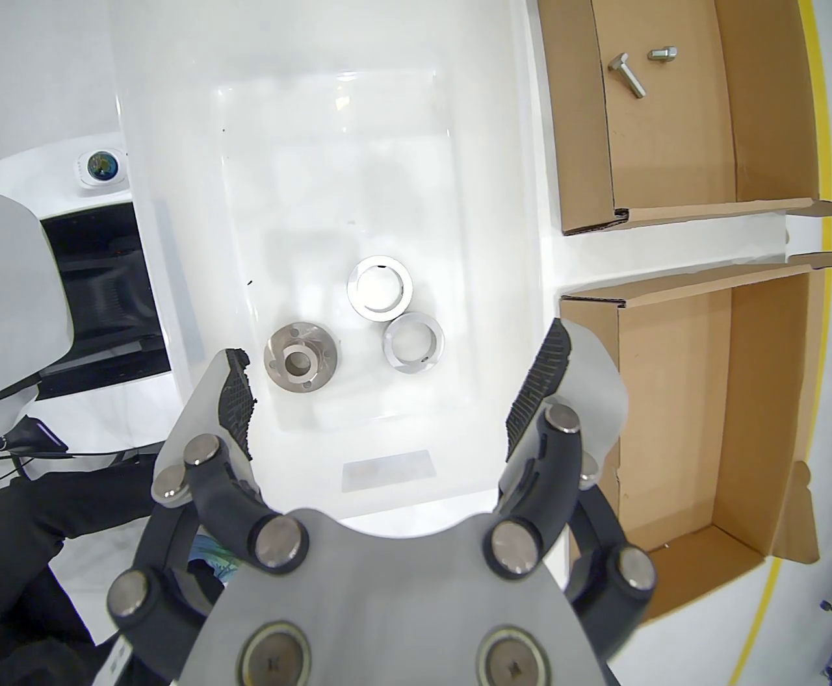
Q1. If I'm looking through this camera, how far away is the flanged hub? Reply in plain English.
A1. The camera is separated from the flanged hub by 24.4 cm.

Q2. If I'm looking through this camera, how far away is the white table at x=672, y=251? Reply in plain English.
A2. The camera is separated from the white table by 27.8 cm.

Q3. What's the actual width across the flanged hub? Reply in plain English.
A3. To fit around the flanged hub, the fingers should spread 5.6 cm.

